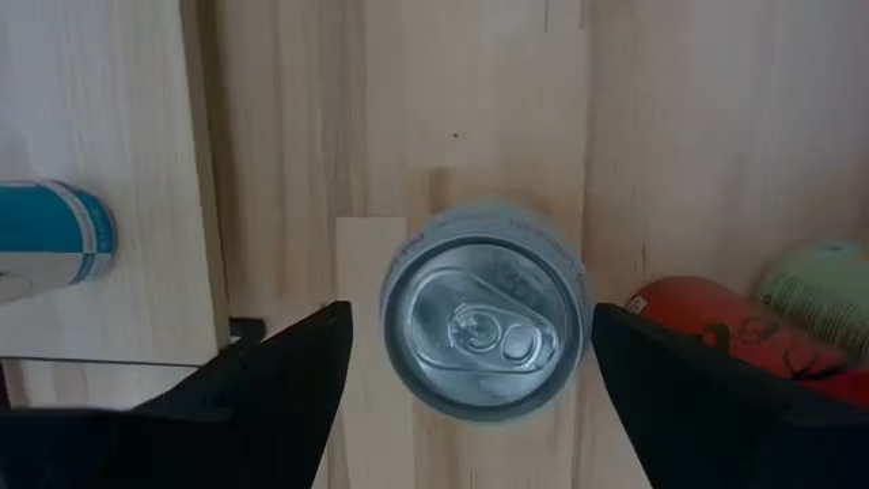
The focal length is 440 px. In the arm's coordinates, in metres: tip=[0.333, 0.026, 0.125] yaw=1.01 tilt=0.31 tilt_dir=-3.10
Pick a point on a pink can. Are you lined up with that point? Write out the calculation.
Pink can: pixel (485, 311)
Going straight down, the gripper lands at: (481, 315)
Error right in the picture ~ 0.001 m
Error up in the picture ~ 0.001 m
Picture right, in the arm's axes = (cos(yaw), sin(yaw)) = (cos(1.01), sin(1.01)) = (0.532, 0.847)
Picture up, in the arm's axes = (-sin(yaw), cos(yaw)) = (-0.847, 0.532)
Move = error right * picture right + error up * picture up = 0.001 * (0.532, 0.847) + 0.001 * (-0.847, 0.532) = (0.000, 0.001) m
Target = tip + move = (0.333, 0.026) + (0.000, 0.001) = (0.333, 0.027) m
Distance to move = sqrt(0.000**2 + 0.001**2) = 0.001 m
Lined up (within 0.02 m)? 0.001 < 0.02, so yes
